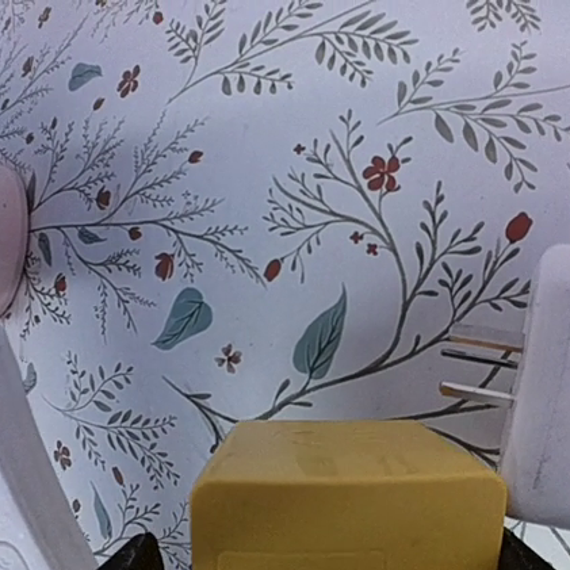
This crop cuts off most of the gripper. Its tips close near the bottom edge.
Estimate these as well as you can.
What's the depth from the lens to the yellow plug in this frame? 3.0 inches
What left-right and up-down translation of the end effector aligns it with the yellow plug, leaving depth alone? Right by 0.2 inches, up by 0.8 inches
